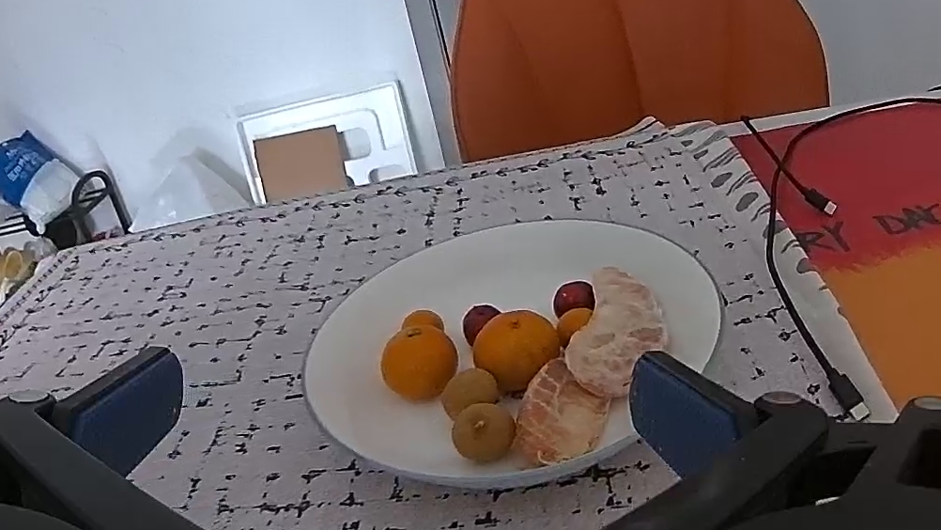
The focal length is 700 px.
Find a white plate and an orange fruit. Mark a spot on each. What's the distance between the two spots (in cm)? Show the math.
White plate: pixel (510, 268), depth ≈ 40.6 cm
Orange fruit: pixel (421, 352), depth ≈ 33.5 cm
Gap in the image plane ≈ 6.3 cm
Depth gap = 40.6 − 33.5 = 7.1 cm
Distance = √(gap in the image plane² + depth gap²) = √(6.3² + 7.1²) = 9.5 cm
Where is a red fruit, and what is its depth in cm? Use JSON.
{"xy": [578, 293], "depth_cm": 35.3}
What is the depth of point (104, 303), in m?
0.547
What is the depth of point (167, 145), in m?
1.974
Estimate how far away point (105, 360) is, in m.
0.455
